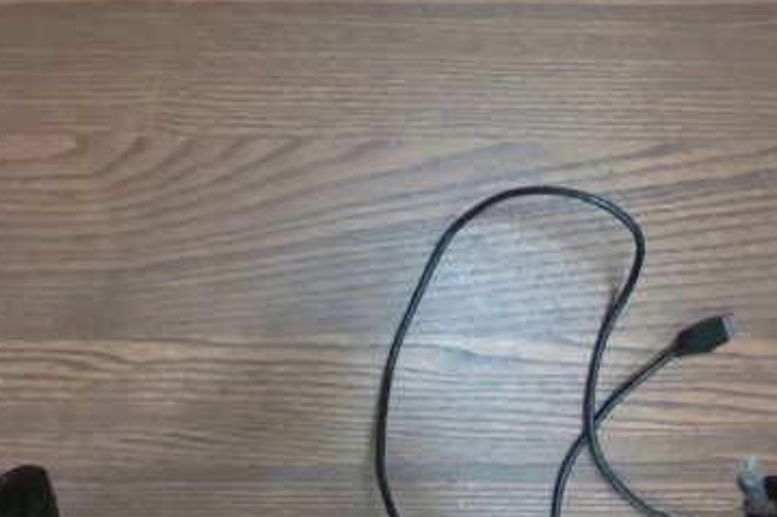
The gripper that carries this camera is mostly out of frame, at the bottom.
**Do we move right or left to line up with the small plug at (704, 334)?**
right

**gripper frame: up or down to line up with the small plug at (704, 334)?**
down

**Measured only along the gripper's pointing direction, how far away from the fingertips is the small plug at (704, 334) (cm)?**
28.6

